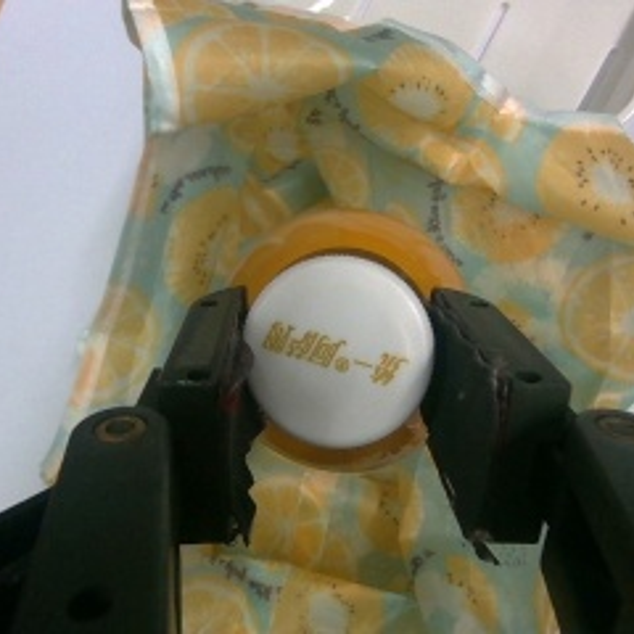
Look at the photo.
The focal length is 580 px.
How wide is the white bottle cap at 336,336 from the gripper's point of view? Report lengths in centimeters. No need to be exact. Approximately 3 cm
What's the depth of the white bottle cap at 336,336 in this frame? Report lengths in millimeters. Approximately 94 mm
